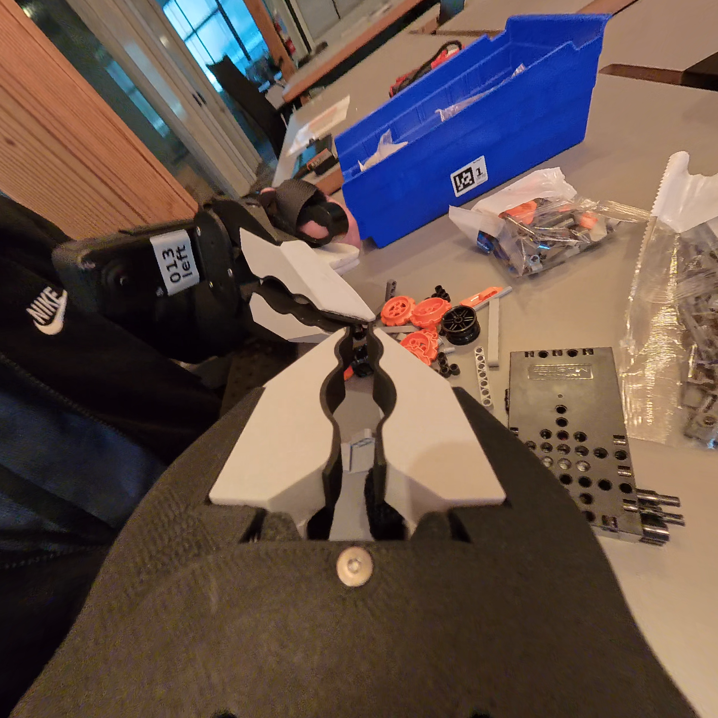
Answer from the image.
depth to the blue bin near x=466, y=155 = 344 mm
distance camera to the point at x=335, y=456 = 73 mm
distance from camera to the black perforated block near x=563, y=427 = 173 mm
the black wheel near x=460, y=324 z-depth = 261 mm
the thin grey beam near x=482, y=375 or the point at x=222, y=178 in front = The thin grey beam near x=482, y=375
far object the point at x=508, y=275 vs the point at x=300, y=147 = The point at x=300, y=147
